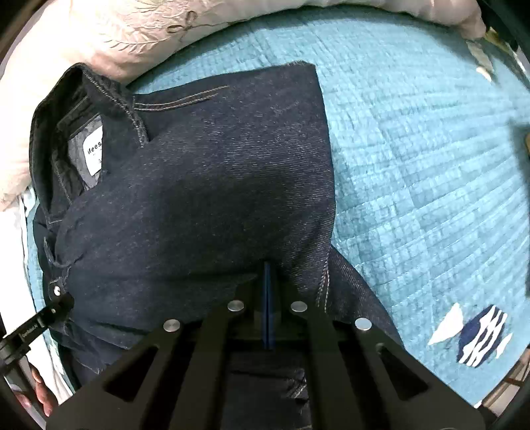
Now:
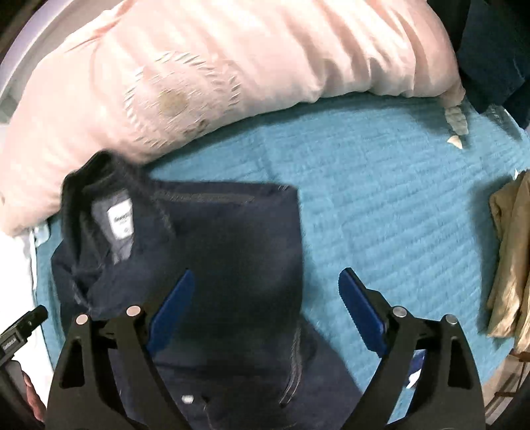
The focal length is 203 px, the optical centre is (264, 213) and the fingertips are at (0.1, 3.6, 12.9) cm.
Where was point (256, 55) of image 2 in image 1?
out of view
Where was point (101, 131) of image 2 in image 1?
[73, 48]
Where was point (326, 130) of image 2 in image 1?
[341, 33]
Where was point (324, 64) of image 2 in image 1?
out of view
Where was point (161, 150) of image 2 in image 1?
[141, 57]
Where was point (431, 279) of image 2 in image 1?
[489, 211]
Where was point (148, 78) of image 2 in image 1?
out of view
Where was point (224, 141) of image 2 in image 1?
[219, 48]
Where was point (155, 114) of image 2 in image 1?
[132, 12]
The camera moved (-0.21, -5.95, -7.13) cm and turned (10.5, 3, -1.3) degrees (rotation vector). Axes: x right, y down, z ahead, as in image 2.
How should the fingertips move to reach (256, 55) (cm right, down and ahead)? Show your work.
In image 1: out of view, so can't triangulate
Estimated depth: about 15.3 cm
Right of the camera: about -0.8 cm
Down from the camera: about -15.5 cm
From the fingertips = (right, down, depth) - fingertips = (-0.8, -15.5, 15.3) - (0.1, 3.6, 12.9) = (-0.9, -19.1, 2.4) cm
Between the fingers? no
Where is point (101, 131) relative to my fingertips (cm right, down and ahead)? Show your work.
In image 1: (73, 48)
Lens distortion: too large to triangulate
Estimated depth: about 17.2 cm
Right of the camera: about -19.8 cm
Down from the camera: about -10.1 cm
From the fingertips = (right, down, depth) - fingertips = (-19.8, -10.1, 17.2) - (0.1, 3.6, 12.9) = (-19.9, -13.7, 4.3) cm
Between the fingers? no
